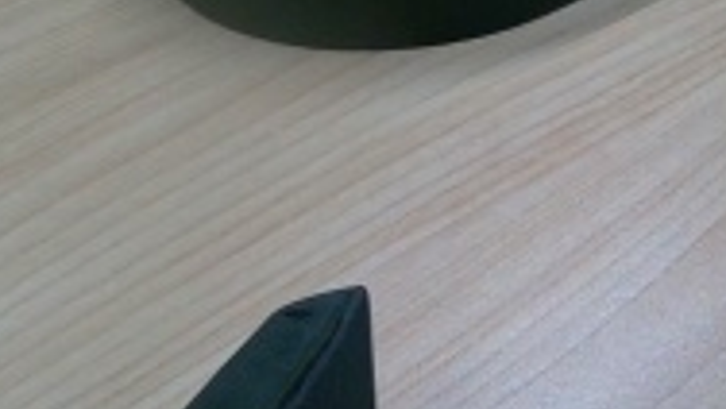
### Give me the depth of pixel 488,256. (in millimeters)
around 169 mm

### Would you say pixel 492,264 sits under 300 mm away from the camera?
yes

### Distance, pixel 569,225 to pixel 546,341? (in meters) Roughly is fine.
around 0.03 m

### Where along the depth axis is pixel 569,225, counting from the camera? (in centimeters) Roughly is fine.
around 17 cm

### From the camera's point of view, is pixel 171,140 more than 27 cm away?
no

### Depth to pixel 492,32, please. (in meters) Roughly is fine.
around 0.22 m

